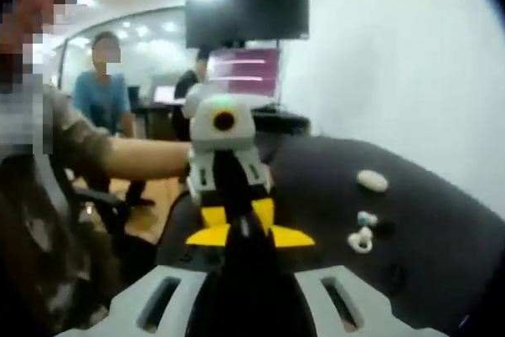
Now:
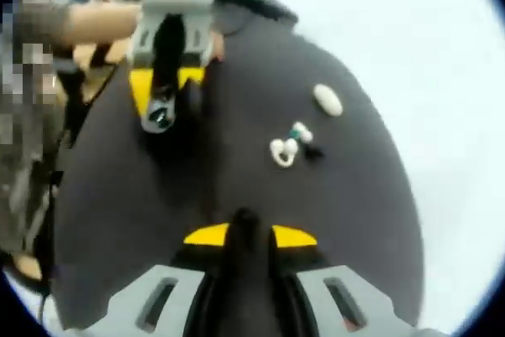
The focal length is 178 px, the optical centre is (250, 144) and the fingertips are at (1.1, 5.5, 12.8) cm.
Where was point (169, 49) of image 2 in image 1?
[232, 185]
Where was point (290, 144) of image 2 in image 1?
[364, 232]
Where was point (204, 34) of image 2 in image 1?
[259, 166]
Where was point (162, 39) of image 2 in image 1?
[219, 176]
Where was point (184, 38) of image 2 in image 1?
[244, 172]
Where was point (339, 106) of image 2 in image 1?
[384, 181]
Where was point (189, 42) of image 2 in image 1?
[249, 176]
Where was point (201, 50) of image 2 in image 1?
[263, 182]
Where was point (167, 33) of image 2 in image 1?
[223, 170]
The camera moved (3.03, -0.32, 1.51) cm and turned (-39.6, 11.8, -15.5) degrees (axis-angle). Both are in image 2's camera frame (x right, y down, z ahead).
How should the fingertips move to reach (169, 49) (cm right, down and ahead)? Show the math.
Match in image 1: (232, 185)
Lens distortion: too large to triangulate
Estimated depth ~ 15.5 cm
Right of the camera ~ -8.6 cm
Down from the camera ~ -10.1 cm
Offset = (right, down, depth) - fingertips = (-8.6, -10.1, 15.5) - (1.1, 5.5, 12.8) = (-9.7, -15.6, 2.7) cm
Would closing now pinch that exact spot? no
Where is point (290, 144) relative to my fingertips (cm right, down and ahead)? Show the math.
Match in image 1: (364, 232)
Lens distortion: too large to triangulate
Estimated depth ~ 17.4 cm
Right of the camera = (x - centre x) * depth / focal length = (290 - 250) * 17.4 / 178 = 3.9 cm
Down from the camera = (y - centre y) * depth / focal length = (144 - 144) * 17.4 / 178 = 0.0 cm
Offset = (right, down, depth) - fingertips = (3.9, 0.0, 17.4) - (1.1, 5.5, 12.8) = (2.8, -5.5, 4.6) cm
Would closing now pinch that exact spot? no
